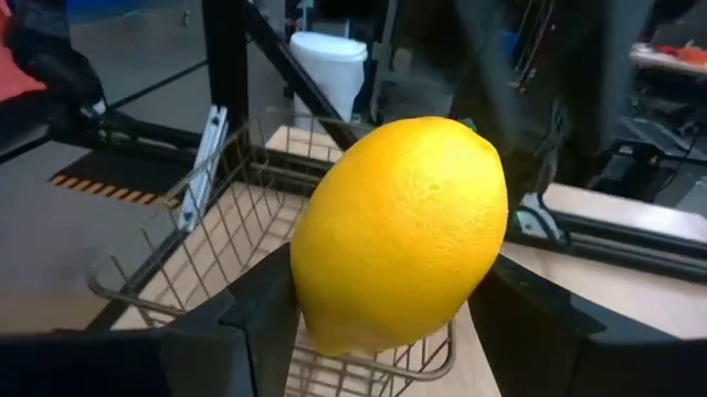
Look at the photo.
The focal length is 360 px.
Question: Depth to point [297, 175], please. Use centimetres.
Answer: 50.1

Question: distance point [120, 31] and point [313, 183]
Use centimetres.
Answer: 448.2

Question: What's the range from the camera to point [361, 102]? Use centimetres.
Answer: 259.6

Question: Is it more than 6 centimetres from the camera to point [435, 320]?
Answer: Yes

